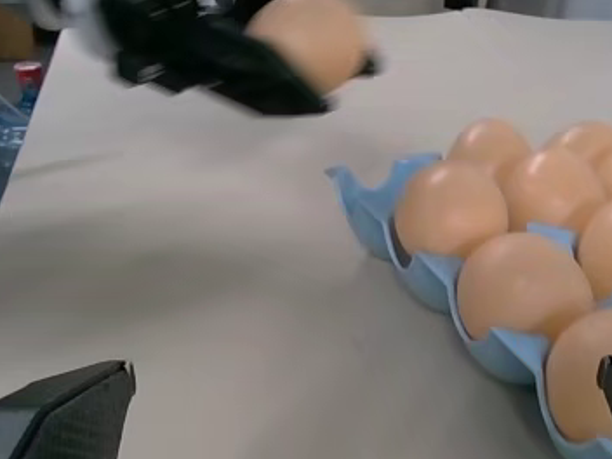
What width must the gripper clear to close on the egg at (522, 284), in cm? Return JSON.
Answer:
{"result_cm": 4.0}
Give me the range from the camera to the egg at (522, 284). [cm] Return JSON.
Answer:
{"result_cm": 20.5}
